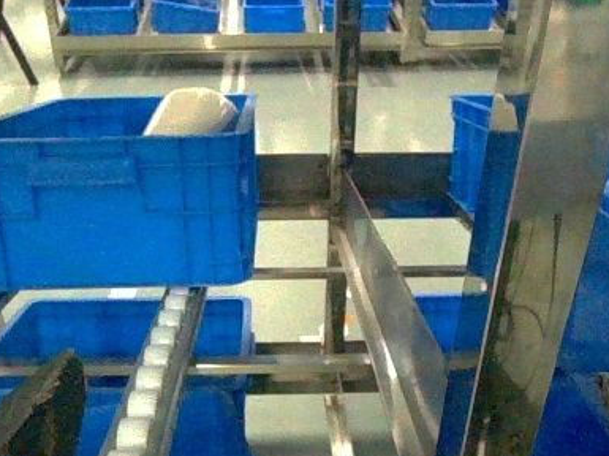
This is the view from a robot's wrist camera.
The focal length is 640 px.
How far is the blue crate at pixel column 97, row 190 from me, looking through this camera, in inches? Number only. 24.5
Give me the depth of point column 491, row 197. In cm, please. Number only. 27.3
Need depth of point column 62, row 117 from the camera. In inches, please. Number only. 37.7
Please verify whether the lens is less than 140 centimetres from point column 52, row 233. Yes
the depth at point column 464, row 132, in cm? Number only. 95.0
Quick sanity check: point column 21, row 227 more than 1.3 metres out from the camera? No
